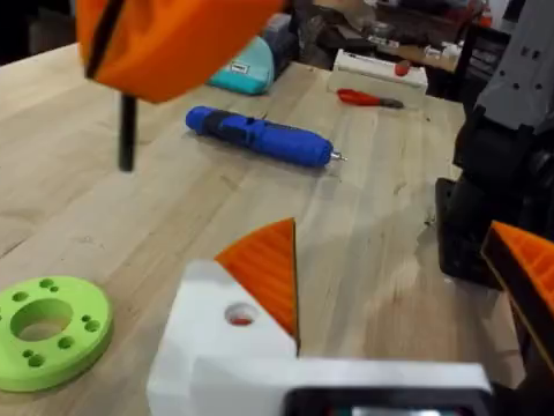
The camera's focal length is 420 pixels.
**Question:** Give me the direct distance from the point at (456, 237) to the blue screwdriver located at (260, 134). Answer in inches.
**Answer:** The actual distance between the point at (456, 237) and the blue screwdriver located at (260, 134) is close to 10.9 inches.

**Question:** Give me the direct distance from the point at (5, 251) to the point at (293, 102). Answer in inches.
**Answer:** The actual distance between the point at (5, 251) and the point at (293, 102) is close to 20.6 inches.

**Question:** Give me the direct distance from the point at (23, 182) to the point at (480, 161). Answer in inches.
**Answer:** The actual distance between the point at (23, 182) and the point at (480, 161) is close to 18.7 inches.

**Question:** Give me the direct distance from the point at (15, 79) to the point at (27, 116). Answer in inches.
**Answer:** The actual distance between the point at (15, 79) and the point at (27, 116) is close to 5.4 inches.

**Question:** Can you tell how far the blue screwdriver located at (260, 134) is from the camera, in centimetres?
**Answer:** The camera is separated from the blue screwdriver located at (260, 134) by 56.0 centimetres.

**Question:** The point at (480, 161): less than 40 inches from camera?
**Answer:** yes

